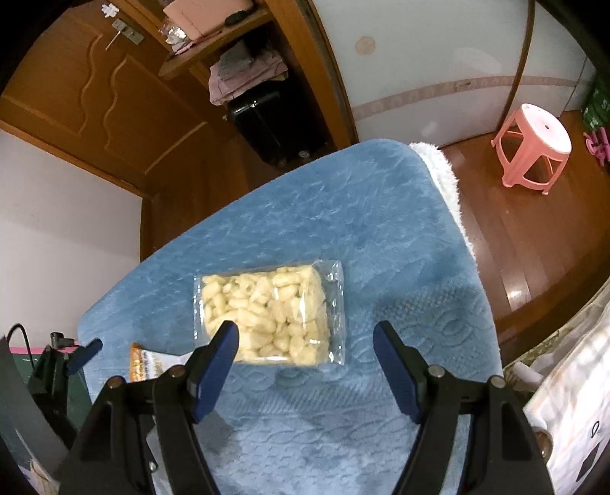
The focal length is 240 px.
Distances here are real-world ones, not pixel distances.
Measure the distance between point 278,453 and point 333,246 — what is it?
0.171m

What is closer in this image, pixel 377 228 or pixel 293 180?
pixel 377 228

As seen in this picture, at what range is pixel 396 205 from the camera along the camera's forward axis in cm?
14.7

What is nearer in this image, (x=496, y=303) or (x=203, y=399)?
(x=203, y=399)

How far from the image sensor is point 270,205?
17.9cm

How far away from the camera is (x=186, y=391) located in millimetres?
66

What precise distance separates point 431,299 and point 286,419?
133 mm

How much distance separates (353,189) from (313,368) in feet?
0.421

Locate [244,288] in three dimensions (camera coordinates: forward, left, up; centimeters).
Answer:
(14.4, 3.9, -1.7)

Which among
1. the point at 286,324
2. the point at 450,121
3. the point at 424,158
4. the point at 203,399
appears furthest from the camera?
the point at 450,121

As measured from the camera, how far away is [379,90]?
470 millimetres

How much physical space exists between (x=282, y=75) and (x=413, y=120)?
451 mm

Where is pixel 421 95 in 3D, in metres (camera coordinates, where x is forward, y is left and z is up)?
(0.496, -0.345, 0.495)

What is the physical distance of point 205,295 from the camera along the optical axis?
0.153 metres

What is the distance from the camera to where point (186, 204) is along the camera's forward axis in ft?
3.913

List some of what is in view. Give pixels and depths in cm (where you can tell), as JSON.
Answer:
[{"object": "white fluffy cloth", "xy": [446, 171], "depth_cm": 16.0}, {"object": "black case", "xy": [278, 126], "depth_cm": 73.2}, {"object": "pink stool", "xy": [534, 149]}, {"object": "wooden cabinet", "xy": [95, 95]}, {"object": "towel", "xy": [343, 213], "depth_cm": 15.9}]

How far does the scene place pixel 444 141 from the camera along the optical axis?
733mm

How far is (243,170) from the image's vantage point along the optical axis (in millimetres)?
1088
